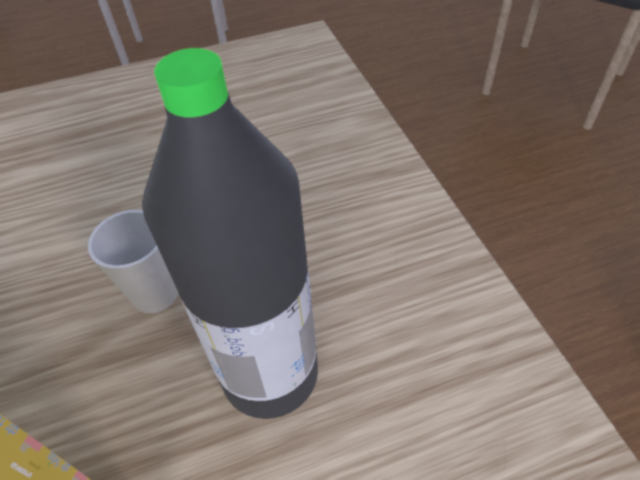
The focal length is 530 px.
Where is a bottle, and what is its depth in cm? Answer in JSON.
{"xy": [232, 239], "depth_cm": 26.8}
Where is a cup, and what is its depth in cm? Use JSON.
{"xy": [127, 247], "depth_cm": 50.9}
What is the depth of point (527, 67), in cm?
210.3
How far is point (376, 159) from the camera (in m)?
0.645
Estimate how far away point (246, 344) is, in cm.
34.6
